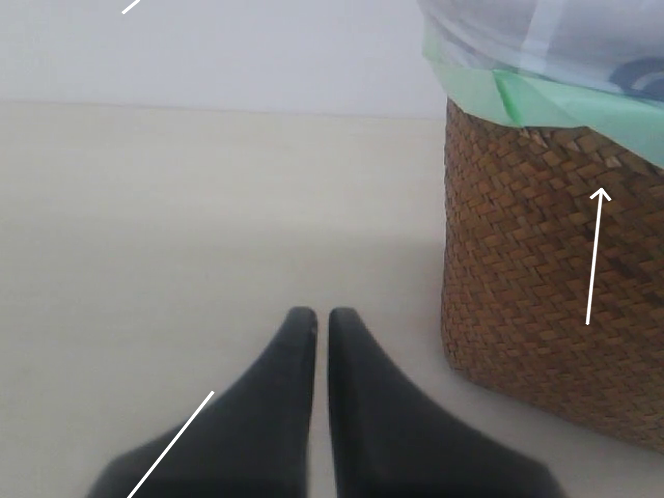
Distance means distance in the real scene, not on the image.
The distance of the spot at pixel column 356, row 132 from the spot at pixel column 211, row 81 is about 191 mm.
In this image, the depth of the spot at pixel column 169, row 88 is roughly 643 mm.
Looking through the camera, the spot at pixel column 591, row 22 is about 164 mm away.
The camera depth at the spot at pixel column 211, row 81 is 635 mm.
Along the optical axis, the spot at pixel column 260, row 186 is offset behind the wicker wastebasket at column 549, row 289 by 281 mm.
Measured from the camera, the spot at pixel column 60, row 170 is 524 mm away.
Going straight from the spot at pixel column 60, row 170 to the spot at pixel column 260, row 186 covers 206 mm.
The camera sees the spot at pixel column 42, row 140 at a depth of 576 mm.
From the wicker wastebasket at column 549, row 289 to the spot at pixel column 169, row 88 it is 548 mm.
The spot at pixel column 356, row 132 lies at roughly 618 mm from the camera.
